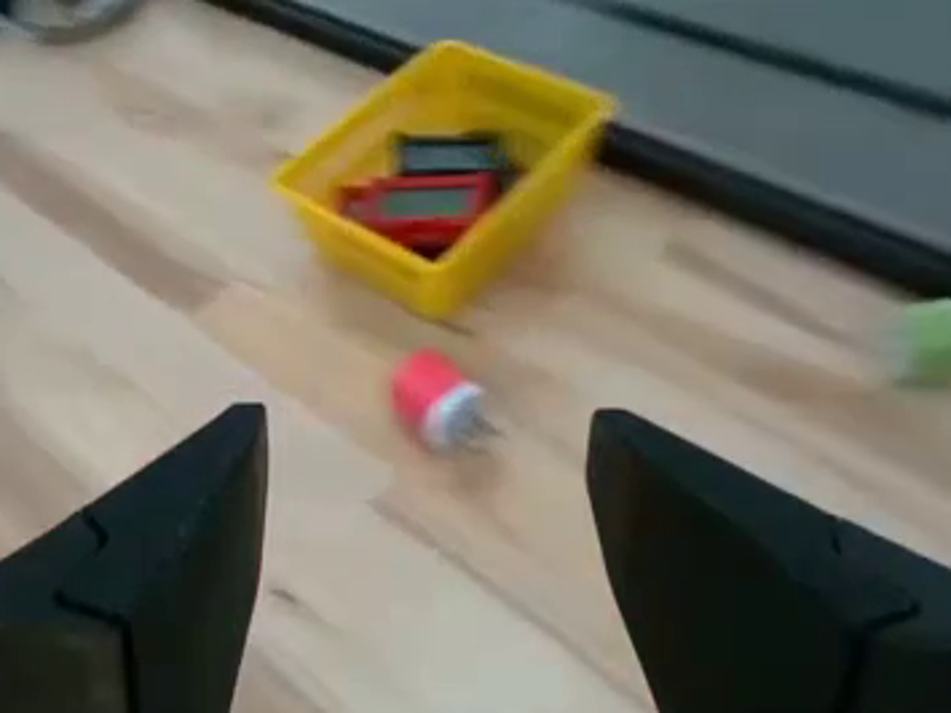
Input: Does the yellow basket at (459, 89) appear on the left or right relative to the tool tip?
Output: Right, that's it.
Input: Depth of the yellow basket from the viewer? I need it in inches.
Output: The yellow basket sits about 20.8 inches away.
